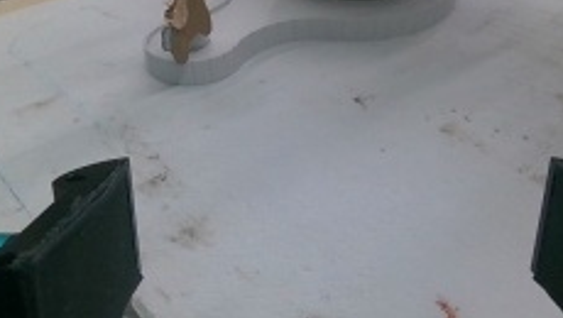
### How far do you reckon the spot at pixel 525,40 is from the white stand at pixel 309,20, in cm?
The distance is about 14.2 cm.

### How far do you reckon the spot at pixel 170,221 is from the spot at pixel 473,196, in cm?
The distance is about 13.5 cm.

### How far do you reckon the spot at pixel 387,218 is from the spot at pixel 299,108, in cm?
The distance is about 9.0 cm.

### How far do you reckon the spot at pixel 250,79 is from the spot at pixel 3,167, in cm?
The distance is about 13.9 cm.

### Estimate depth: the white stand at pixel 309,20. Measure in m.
Estimated at 0.344 m.

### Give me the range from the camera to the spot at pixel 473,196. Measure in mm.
The depth is 238 mm.

